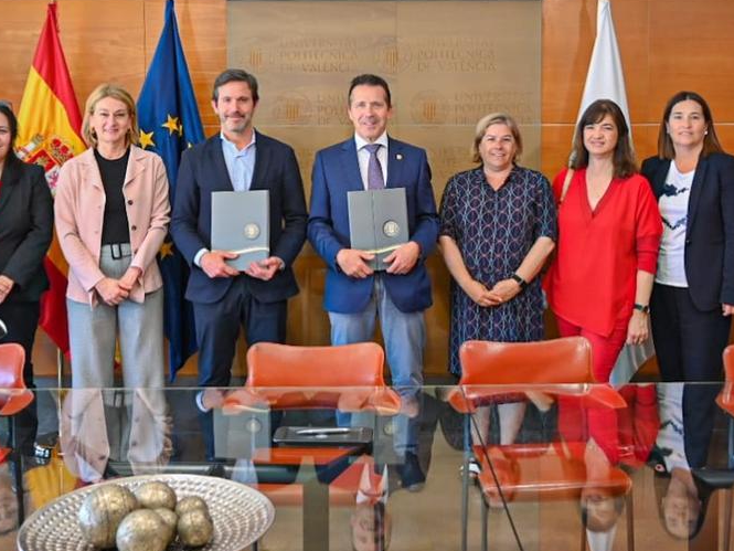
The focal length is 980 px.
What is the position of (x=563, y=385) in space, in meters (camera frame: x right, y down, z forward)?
(0.56, 0.31, 2.76)

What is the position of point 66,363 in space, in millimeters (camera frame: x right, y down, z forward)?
(-1697, 500, 5551)

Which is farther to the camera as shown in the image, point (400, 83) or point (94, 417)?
point (400, 83)

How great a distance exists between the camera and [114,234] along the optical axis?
4283mm

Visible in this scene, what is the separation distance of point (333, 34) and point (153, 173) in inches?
63.8

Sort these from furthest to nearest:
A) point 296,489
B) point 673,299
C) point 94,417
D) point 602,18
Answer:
point 602,18 > point 673,299 > point 94,417 > point 296,489

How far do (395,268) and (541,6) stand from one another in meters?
2.14

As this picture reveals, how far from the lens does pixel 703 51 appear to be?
546cm

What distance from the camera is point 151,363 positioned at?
14.3 ft

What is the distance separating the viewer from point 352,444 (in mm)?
2225

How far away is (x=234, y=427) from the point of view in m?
2.36

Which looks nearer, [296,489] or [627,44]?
[296,489]

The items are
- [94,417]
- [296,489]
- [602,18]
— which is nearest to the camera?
[296,489]

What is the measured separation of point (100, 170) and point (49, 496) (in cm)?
264

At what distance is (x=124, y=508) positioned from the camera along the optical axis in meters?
1.65

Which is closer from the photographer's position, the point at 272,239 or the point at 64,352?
the point at 272,239

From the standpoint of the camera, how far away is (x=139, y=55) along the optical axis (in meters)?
5.48

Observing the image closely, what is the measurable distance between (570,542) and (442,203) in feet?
9.24

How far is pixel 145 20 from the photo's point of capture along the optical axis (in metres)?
5.48

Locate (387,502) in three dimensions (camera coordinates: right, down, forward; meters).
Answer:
(0.04, 0.44, 1.89)

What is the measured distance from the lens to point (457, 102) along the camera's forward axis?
5.48 metres

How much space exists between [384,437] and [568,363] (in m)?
1.03

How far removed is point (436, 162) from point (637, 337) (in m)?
1.81
